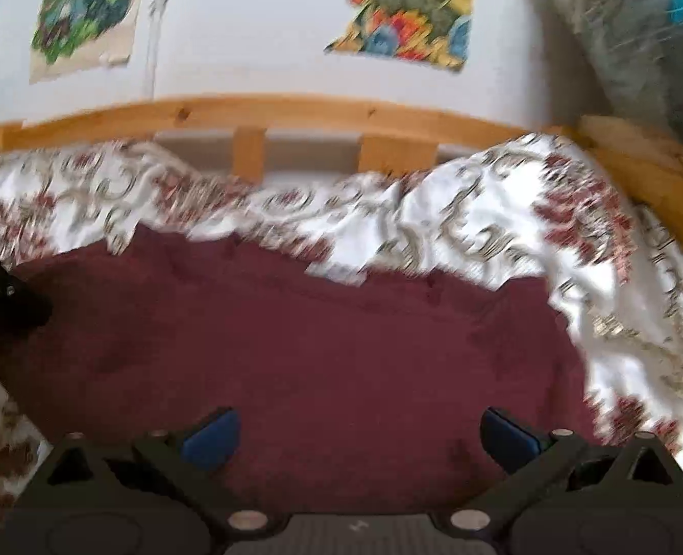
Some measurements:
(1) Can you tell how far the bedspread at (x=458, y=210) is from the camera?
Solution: about 41.5cm
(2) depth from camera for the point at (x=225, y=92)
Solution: about 56.5cm
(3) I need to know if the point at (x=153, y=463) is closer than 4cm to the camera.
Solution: no
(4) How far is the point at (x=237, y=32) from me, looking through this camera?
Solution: about 52.6cm
